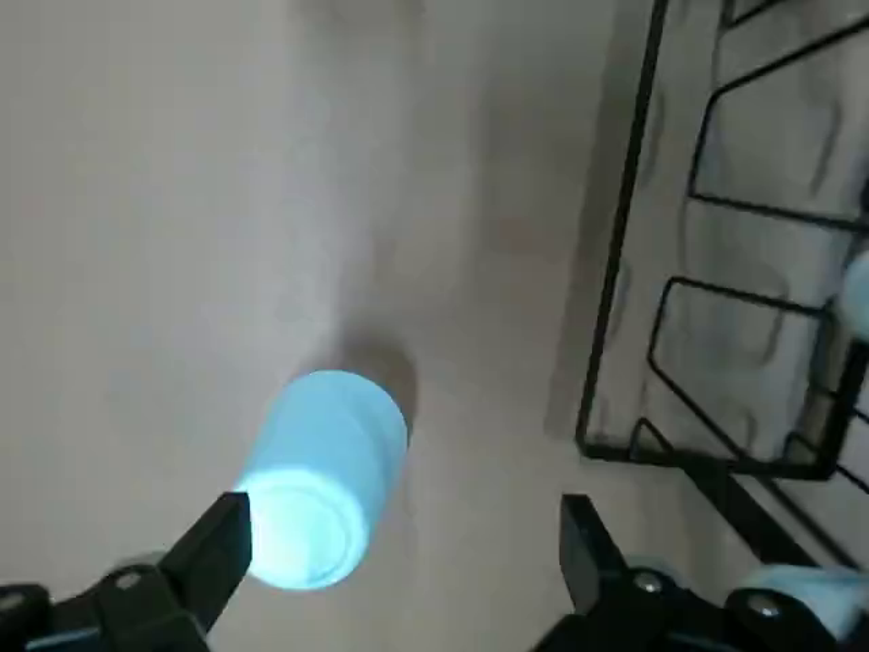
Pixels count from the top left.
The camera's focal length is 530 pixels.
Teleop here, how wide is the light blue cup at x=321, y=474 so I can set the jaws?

Around 2.2 inches across.

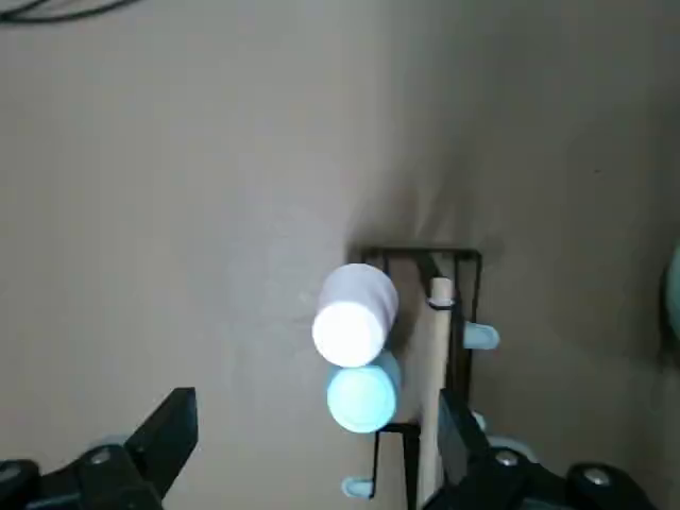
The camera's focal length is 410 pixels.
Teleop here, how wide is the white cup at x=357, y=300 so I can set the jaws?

Around 2.5 inches across.

